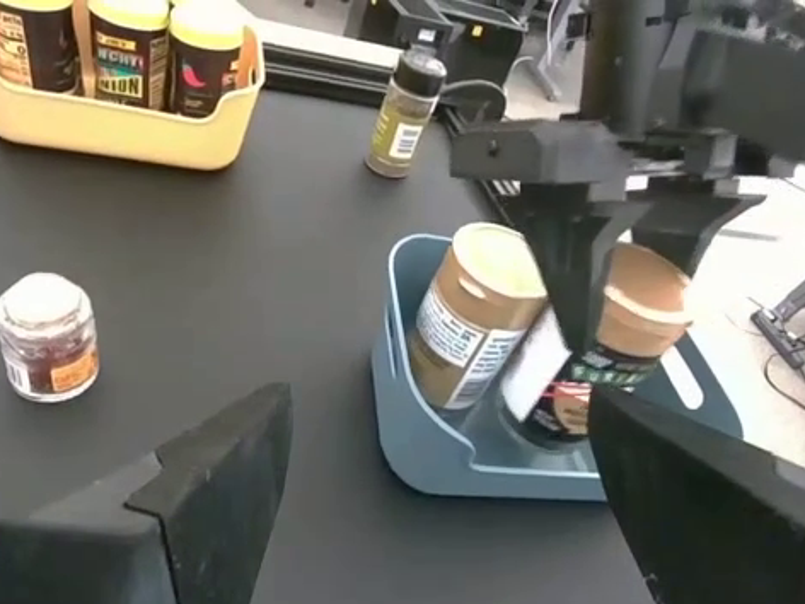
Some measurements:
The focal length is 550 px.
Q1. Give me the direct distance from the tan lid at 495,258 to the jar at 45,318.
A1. around 214 mm

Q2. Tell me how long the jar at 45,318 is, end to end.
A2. around 65 mm

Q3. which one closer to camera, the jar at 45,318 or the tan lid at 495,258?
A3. the jar

